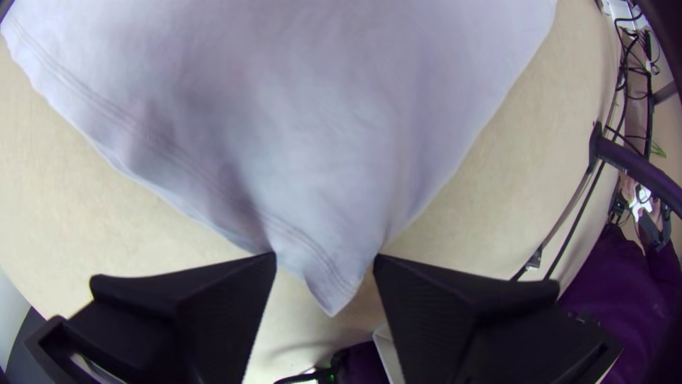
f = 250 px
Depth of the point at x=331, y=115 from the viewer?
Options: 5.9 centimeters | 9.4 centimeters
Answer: 9.4 centimeters
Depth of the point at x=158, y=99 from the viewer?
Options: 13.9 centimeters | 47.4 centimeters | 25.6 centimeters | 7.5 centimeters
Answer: 7.5 centimeters
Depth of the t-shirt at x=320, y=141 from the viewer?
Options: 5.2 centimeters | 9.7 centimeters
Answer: 9.7 centimeters
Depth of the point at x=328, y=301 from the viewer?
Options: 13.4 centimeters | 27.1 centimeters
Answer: 13.4 centimeters
